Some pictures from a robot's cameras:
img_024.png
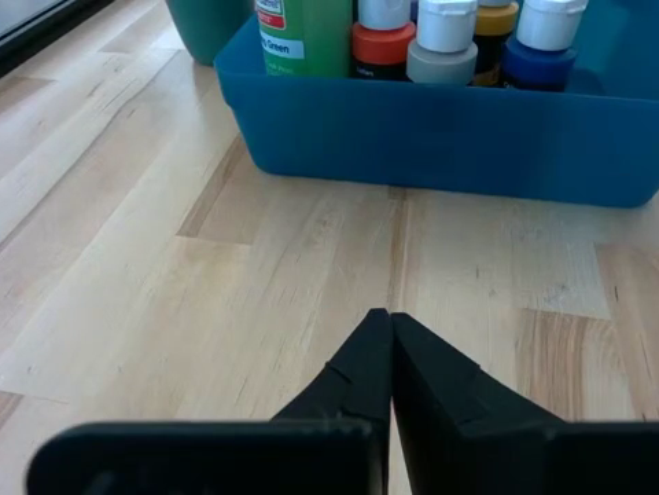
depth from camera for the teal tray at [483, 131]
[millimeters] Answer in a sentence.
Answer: Looking through the camera, the teal tray at [483, 131] is about 217mm away.
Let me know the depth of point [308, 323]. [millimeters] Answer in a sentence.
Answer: The depth of point [308, 323] is 203mm.
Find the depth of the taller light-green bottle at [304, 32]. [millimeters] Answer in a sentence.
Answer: Measured from the camera, the taller light-green bottle at [304, 32] is 213mm away.
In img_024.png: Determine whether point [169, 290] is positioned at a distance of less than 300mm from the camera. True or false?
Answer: true
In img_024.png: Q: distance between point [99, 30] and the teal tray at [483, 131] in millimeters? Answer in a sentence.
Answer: The distance separating point [99, 30] and the teal tray at [483, 131] is roughly 412mm.
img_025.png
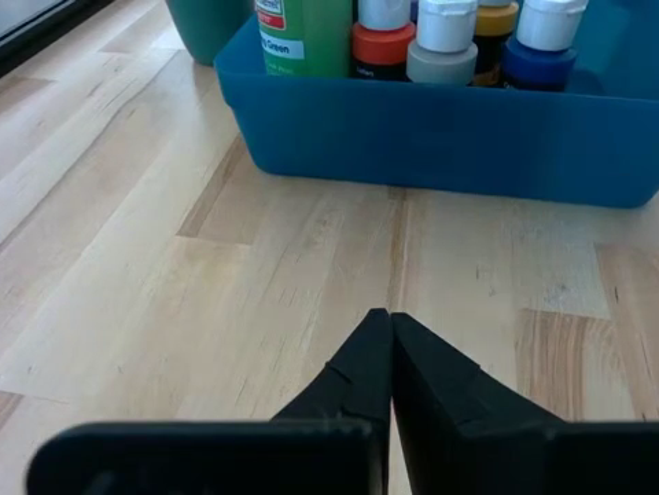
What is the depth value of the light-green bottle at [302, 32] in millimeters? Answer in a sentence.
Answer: Relative to the camera, the light-green bottle at [302, 32] sits at a depth of 213mm.
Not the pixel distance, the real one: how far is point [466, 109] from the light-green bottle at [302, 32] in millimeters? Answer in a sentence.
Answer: The distance separating point [466, 109] and the light-green bottle at [302, 32] is roughly 86mm.
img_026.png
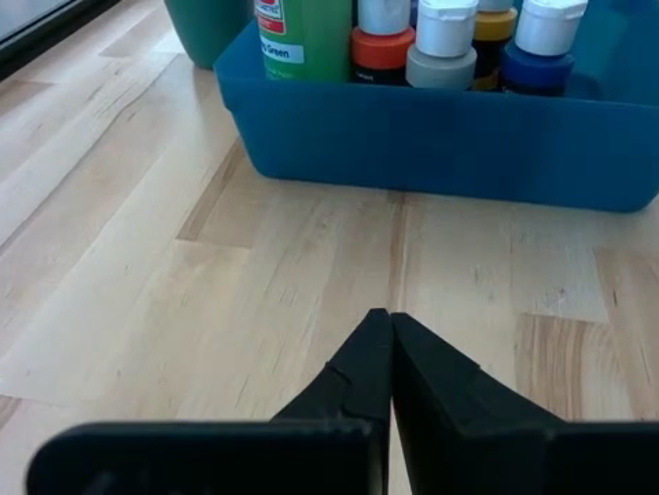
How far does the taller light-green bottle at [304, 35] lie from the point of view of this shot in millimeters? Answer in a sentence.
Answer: The camera is separated from the taller light-green bottle at [304, 35] by 214mm.
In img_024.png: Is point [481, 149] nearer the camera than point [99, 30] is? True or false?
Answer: true
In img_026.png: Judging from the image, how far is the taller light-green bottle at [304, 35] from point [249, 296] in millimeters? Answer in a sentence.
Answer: The actual distance between the taller light-green bottle at [304, 35] and point [249, 296] is close to 128mm.
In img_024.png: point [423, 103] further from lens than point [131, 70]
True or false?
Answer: false
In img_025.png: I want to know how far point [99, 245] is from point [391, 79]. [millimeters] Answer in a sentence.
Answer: The estimated distance from point [391, 79] to point [99, 245] is 181mm.
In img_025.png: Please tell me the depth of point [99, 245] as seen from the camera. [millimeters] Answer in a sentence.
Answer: The range from the camera to point [99, 245] is 245mm.
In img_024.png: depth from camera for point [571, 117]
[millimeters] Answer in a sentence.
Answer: The camera sees point [571, 117] at a depth of 201mm.
